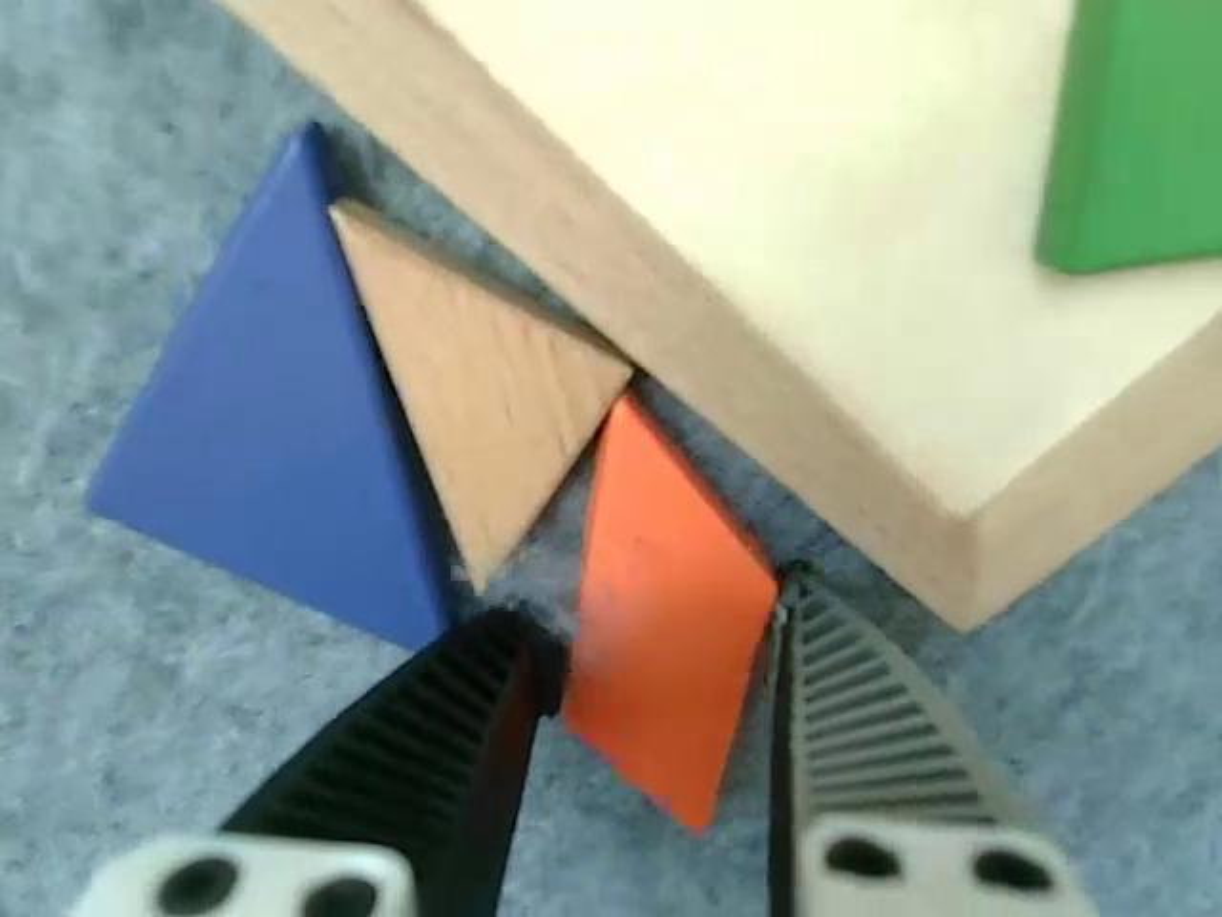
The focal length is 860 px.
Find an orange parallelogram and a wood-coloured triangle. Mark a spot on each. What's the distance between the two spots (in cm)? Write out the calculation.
Orange parallelogram: pixel (659, 640), depth ≈ 11.0 cm
Wood-coloured triangle: pixel (480, 392), depth ≈ 9.3 cm
Offset across the image ≈ 3.7 cm
Depth offset = 11.0 − 9.3 = 1.7 cm
Straight-line distance = √(offset across the image² + depth offset²) = √(3.7² + 1.7²) = 4.1 cm
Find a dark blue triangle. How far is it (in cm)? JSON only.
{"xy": [270, 440], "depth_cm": 9.2}
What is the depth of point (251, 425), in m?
0.091
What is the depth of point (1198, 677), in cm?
13.4
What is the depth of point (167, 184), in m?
0.086
